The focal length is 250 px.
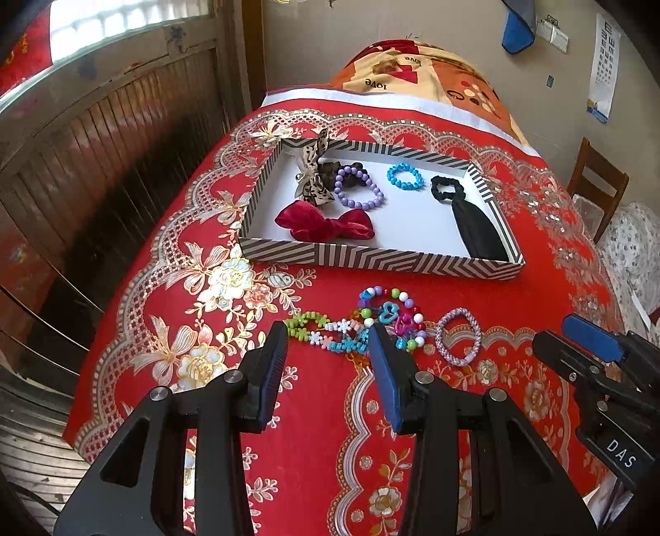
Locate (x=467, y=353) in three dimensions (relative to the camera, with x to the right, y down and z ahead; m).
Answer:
(0.139, 0.083, 0.214)

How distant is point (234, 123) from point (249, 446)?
820 mm

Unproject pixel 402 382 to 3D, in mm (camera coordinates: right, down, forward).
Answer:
(26, 38, 77)

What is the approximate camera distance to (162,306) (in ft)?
0.77

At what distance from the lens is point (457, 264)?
0.24 metres

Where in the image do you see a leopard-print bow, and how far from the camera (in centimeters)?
[314,173], 33.3 centimeters

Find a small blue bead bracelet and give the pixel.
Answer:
(404, 177)

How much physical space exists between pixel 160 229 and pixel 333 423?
320mm

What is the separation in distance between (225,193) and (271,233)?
0.398 ft

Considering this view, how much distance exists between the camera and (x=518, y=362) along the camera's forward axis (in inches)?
8.07

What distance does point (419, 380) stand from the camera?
76 mm

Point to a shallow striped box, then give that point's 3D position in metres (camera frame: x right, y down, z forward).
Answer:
[371,261], at (0.045, -0.009, 0.250)

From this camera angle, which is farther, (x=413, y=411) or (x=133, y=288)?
(x=133, y=288)

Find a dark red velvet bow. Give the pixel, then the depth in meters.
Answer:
(326, 224), 0.263 meters

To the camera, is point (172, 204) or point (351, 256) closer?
point (351, 256)

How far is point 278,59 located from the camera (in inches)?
24.72

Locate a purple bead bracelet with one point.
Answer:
(358, 193)

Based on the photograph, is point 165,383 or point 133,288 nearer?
point 165,383

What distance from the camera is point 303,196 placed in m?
0.31

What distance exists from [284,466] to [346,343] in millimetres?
119

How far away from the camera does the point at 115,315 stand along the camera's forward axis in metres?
0.22

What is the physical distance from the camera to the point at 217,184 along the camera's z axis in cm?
35.4
